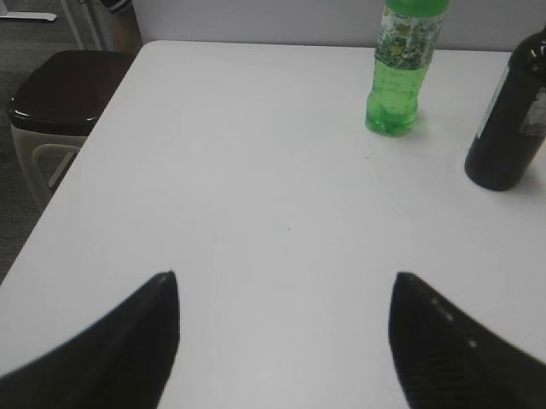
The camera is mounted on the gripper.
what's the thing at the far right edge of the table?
It looks like a dark, nearly black bottle with a label.

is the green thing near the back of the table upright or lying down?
It's standing upright.

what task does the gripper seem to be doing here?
Unclear, maybe reaching for a bottle

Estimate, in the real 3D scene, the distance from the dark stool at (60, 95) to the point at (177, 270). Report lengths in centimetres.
54.2 cm.

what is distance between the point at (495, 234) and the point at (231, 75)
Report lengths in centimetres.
36.0 cm.

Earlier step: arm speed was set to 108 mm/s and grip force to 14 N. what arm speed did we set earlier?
The arm speed was set to 108 mm/s.

